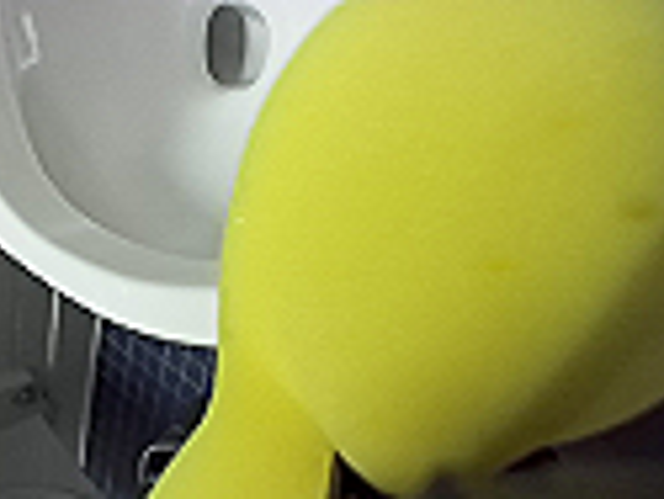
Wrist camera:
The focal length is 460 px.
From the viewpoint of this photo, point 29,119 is 15 inches away.
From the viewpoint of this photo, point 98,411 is 44 inches away.
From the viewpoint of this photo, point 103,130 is 16 inches away.
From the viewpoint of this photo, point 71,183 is 15 inches away.
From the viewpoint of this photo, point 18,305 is 34 inches away.
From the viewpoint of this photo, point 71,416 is 43 inches away.
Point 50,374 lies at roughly 39 inches from the camera.
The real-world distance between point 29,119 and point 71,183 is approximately 3 inches.
